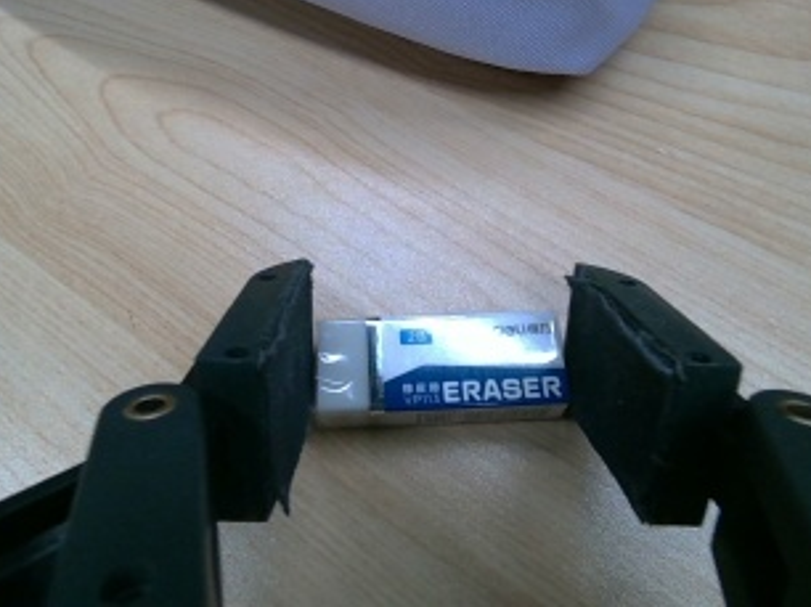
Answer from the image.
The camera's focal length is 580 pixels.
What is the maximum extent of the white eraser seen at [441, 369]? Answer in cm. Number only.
3.9
